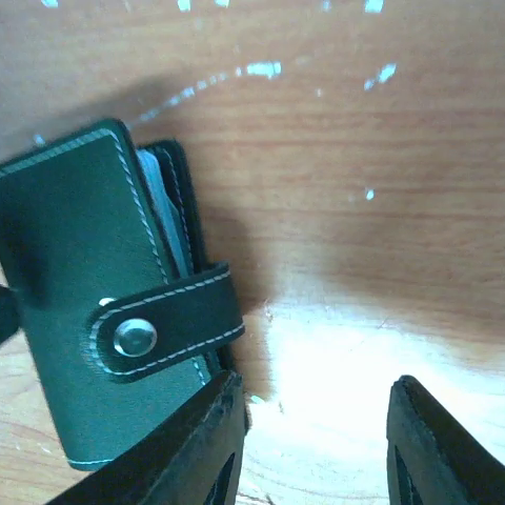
lateral delta fingertips to the card holder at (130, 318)
Round it.
My estimate is 5 centimetres left.
For the gripper to line up with the card holder, what vertical move in the gripper's frame is needed? Round it.
You need 1 centimetre up.
